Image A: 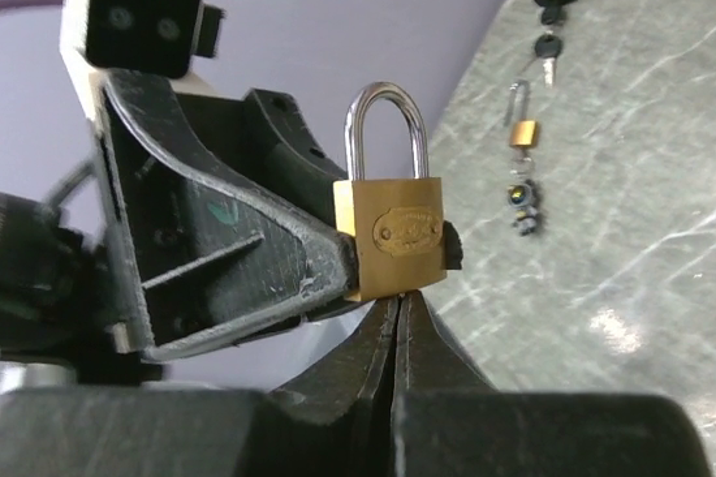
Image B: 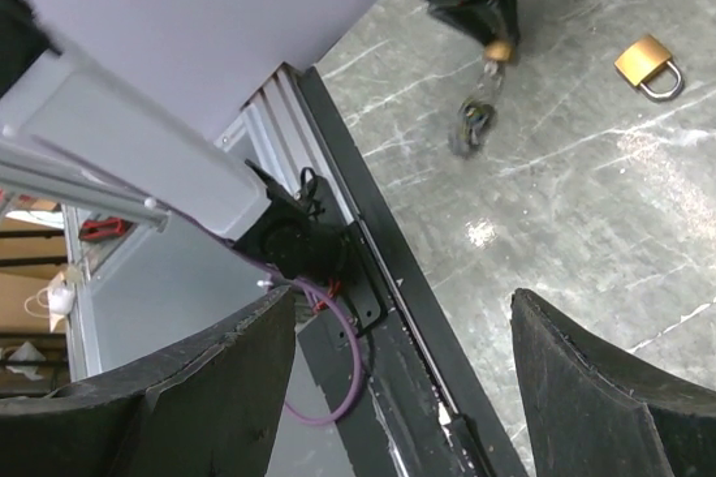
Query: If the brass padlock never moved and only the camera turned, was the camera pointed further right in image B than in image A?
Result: No
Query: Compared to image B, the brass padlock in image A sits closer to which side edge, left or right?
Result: Left
